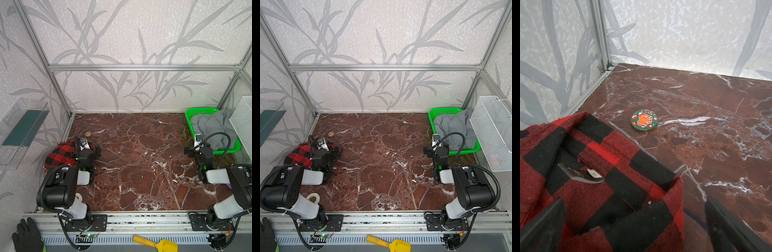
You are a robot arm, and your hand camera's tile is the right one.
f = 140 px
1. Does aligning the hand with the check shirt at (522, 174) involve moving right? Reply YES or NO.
NO
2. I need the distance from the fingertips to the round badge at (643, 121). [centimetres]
Estimated at 16.9 cm.
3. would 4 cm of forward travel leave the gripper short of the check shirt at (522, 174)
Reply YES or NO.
NO
